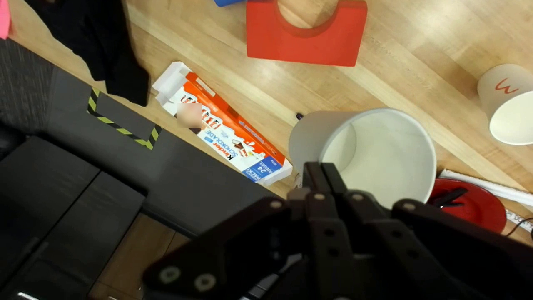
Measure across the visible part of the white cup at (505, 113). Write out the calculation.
True size: about 10.4 cm
Endpoints: (505, 64), (505, 143)
Size in pixels = 143 - 64 = 79 px
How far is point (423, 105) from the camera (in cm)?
46.6
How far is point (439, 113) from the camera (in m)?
0.47
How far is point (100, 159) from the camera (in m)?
2.33
